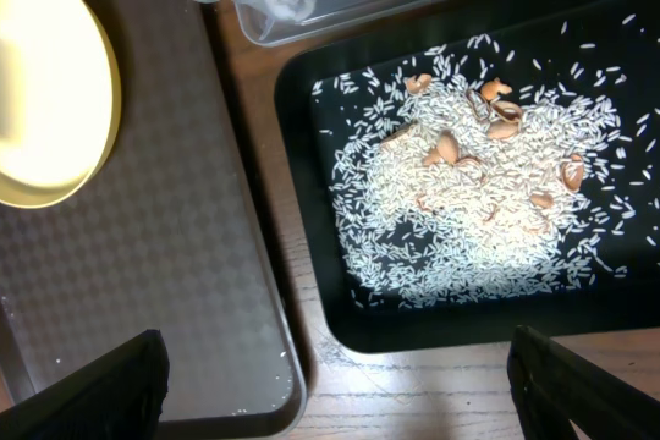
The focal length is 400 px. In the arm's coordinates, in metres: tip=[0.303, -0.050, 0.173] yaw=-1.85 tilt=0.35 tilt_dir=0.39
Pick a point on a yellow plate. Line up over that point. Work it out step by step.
Yellow plate: at (31, 72)
Going straight down, the gripper lands at: (391, 229)
Error right in the picture: about -0.287 m
Error up in the picture: about 0.113 m
Picture right, in the arm's axes = (cos(yaw), sin(yaw)) = (cos(-1.85), sin(-1.85)) = (-0.276, -0.961)
Picture up, in the arm's axes = (-sin(yaw), cos(yaw)) = (0.961, -0.276)
Move = error right * picture right + error up * picture up = -0.287 * (-0.276, -0.961) + 0.113 * (0.961, -0.276) = (0.188, 0.245) m
New position = tip + move = (0.303, -0.050) + (0.188, 0.245) = (0.491, 0.195) m
Distance to move = sqrt(0.188^2 + 0.245^2) = 0.309 m
Lined up to begin with (within 0.02 m)? 0.309 >= 0.02, so no
